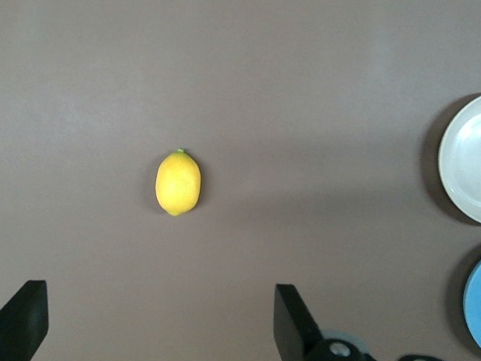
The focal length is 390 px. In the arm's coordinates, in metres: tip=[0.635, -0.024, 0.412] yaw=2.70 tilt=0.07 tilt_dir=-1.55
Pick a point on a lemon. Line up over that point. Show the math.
Lemon: pixel (177, 188)
Going straight down, the gripper lands at: (187, 196)
Error right in the image ≈ -0.013 m
Error up in the image ≈ 0.011 m
Image right, in the arm's axes = (cos(yaw), sin(yaw)) = (cos(2.70), sin(2.70)) = (-0.904, 0.427)
Image up, in the arm's axes = (-sin(yaw), cos(yaw)) = (-0.427, -0.904)
Move = error right × image right + error up × image up = -0.013 × (-0.904, 0.427) + 0.011 × (-0.427, -0.904) = (0.007, -0.015) m
Goal = tip + move = (0.635, -0.024) + (0.007, -0.015) = (0.642, -0.039) m
Length of the move = √(0.007² + (-0.015)²) = 0.017 m
Already lined up (within 0.02 m)? 0.017 < 0.02, so yes
